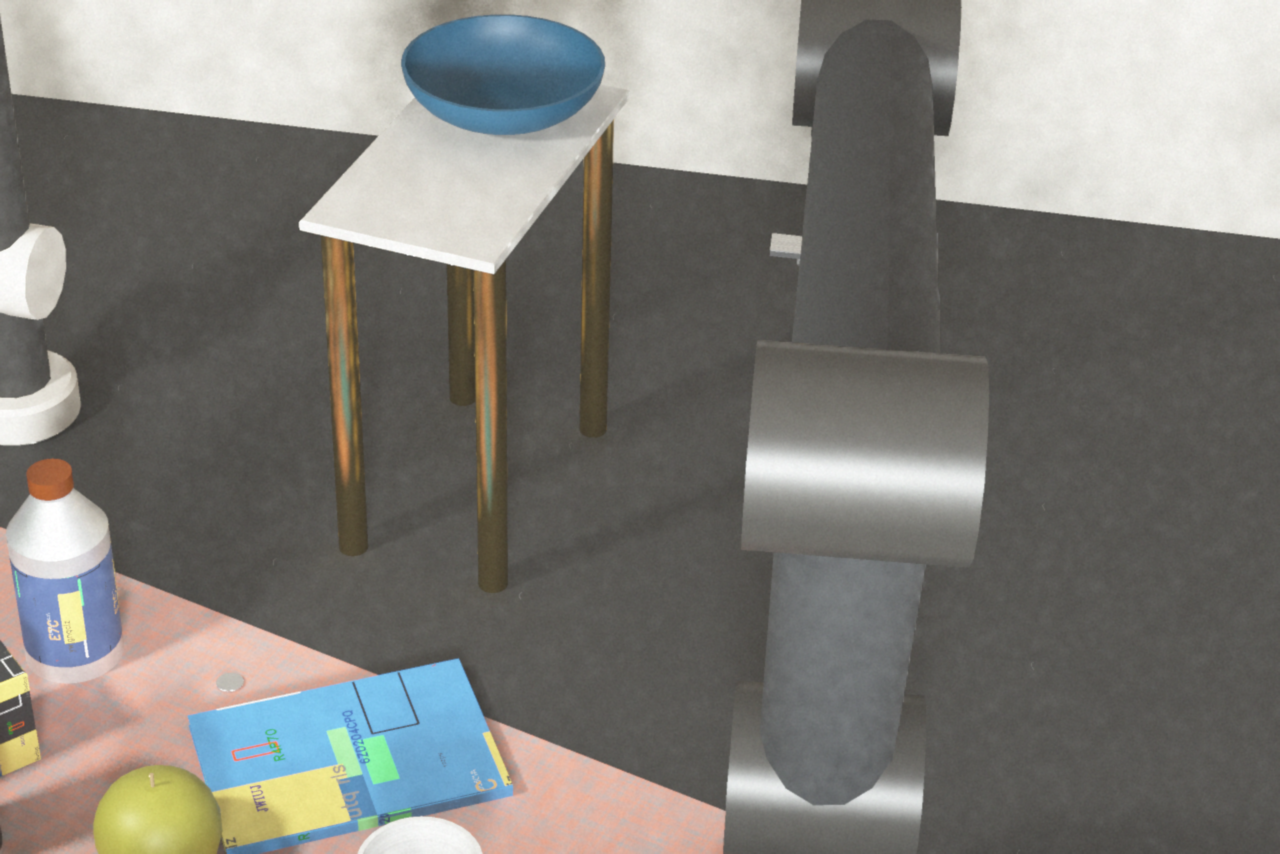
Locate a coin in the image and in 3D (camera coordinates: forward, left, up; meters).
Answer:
(229,682), at (1.730, 0.290, -0.180)

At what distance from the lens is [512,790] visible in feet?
5.405

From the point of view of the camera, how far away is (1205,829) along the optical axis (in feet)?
5.396

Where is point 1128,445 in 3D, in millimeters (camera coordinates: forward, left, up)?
(1990, -397, -15)

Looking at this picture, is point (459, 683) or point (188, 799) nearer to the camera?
point (188, 799)

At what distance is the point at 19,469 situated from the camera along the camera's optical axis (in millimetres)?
1924

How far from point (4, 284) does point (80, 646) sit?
1.039 ft

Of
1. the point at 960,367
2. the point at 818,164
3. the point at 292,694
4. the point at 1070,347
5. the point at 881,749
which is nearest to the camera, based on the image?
the point at 960,367

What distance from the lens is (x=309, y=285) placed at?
2.146 meters

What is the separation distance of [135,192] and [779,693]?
1.131 metres

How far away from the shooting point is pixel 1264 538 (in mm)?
1898

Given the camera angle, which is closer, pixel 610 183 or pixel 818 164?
pixel 818 164

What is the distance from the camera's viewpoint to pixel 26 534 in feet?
5.459

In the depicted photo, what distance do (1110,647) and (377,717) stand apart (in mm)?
535

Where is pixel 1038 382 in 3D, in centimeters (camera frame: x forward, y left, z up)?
(205.8, -33.5, 3.7)

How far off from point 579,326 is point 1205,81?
0.600 meters

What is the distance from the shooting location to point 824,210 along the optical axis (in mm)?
1409

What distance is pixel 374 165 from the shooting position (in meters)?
1.725

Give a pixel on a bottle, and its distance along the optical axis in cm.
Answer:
[64,579], 167.2 cm
